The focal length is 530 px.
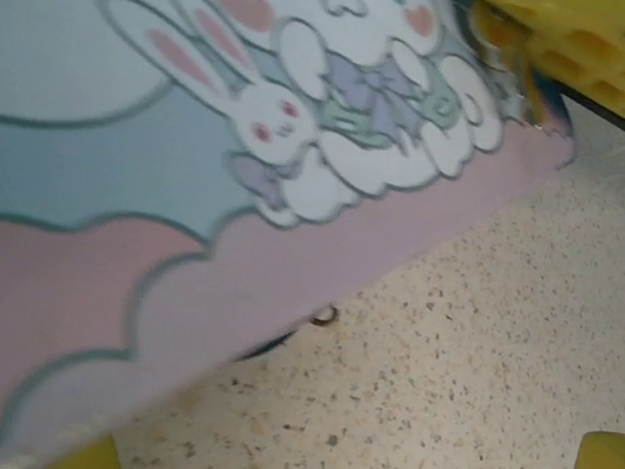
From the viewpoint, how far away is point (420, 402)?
0.596 feet

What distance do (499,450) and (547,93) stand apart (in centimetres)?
14.4

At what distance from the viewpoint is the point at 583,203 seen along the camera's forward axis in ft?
1.131

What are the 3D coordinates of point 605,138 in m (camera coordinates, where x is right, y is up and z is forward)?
(0.234, 0.077, 0.417)

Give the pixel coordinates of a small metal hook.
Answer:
(326, 315)

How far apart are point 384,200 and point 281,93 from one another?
0.069ft

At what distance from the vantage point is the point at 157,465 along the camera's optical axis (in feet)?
0.388

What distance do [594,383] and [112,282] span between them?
0.299 meters

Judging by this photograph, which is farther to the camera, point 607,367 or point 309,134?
point 607,367

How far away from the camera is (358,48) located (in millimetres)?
84

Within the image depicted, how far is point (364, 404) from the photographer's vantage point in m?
0.164

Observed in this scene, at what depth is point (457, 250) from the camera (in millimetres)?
225

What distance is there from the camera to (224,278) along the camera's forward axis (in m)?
0.055

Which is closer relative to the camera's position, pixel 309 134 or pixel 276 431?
pixel 309 134

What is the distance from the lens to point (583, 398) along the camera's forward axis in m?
0.265

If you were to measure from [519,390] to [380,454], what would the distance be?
0.310 feet

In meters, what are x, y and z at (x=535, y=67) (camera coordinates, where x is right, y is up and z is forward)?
(0.052, 0.039, 0.123)

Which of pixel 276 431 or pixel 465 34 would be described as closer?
pixel 465 34
